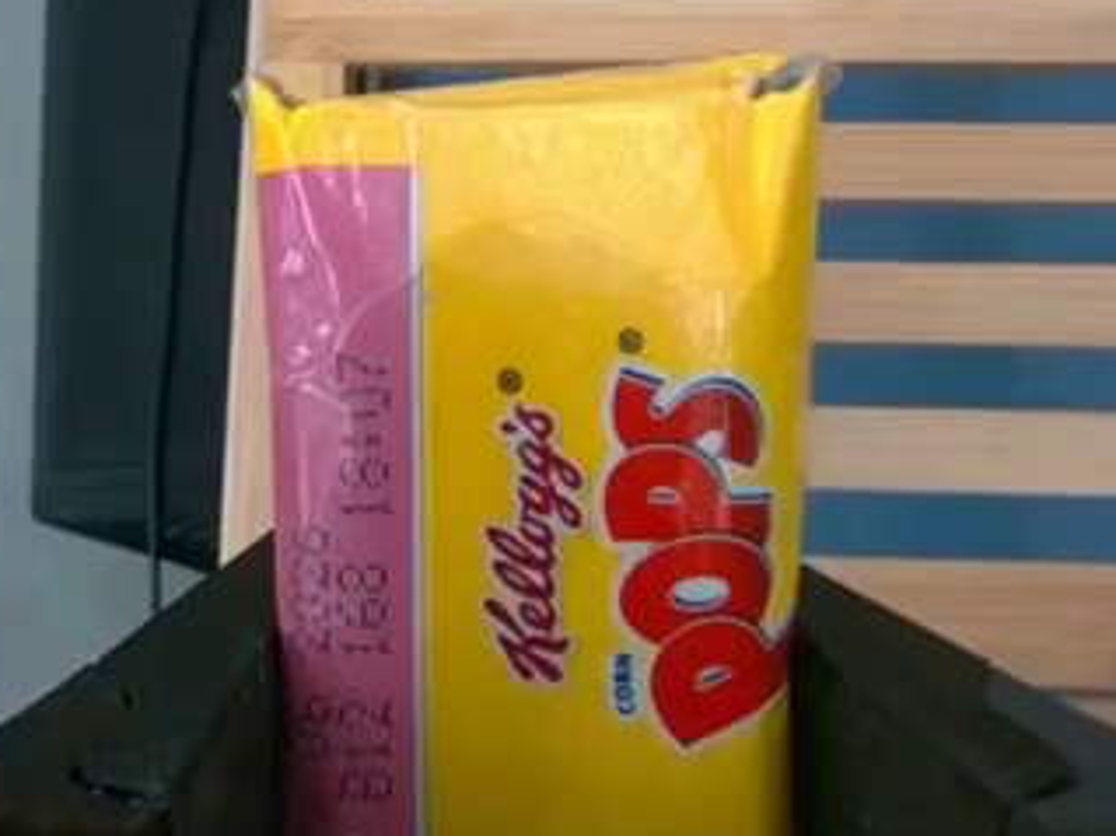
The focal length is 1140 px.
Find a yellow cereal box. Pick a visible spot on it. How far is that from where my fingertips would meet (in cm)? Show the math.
Where the fingertips would meet: pixel (509, 569), depth ≈ 11.0 cm
Yellow cereal box: pixel (540, 236), depth ≈ 7.7 cm
Ahead = object depth − fingertip depth = 7.7 − 11.0 = -3.3 cm
Right of the fingertips ≈ -0.1 cm
Down from the fingertips ≈ -2.8 cm
Straight-line distance = √(ahead² + right² + down²) = √((-3.3)² + (-0.1)² + (-2.8)²) = 4.3 cm
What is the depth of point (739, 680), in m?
0.076
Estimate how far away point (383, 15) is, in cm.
22.3
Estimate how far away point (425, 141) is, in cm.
7.8
